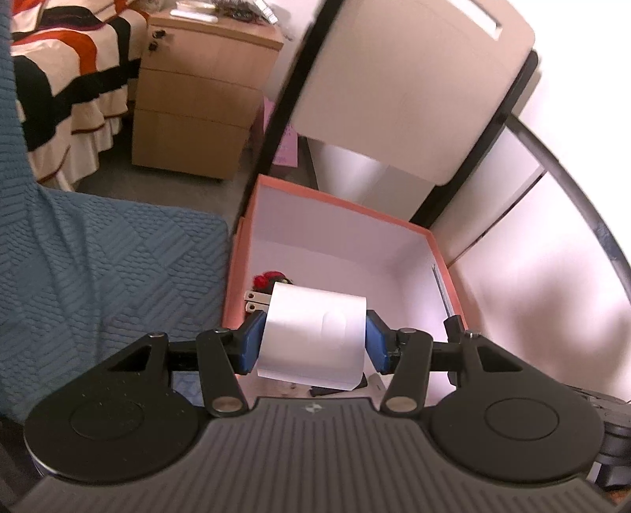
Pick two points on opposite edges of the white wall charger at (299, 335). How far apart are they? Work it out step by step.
Real size ≈ 4.7 cm
Edges: (264, 329), (365, 346)
Size in the image = √((365 - 264)² + (346 - 329)²) = 102 px
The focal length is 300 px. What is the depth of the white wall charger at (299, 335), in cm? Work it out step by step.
Depth = focal length × real size / size in the image = 300 × 4.7 / 102 = 13.8 cm
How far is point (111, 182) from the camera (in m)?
0.85
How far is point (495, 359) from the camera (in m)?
0.08
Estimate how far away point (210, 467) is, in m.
0.04
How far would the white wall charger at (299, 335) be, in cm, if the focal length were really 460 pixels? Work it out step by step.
Depth = focal length × real size / size in the image = 460 × 4.7 / 102 = 21.2 cm
